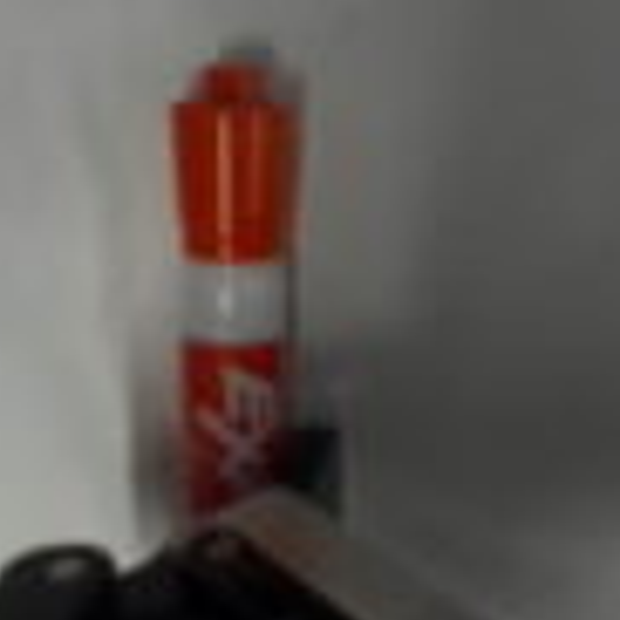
pixel 609,153 range from camera (cm): 12.3
pixel 228,316 depth estimate (cm): 12.0
pixel 282,316 depth value (cm): 12.4
depth reading for pixel 364,235 (cm): 12.8
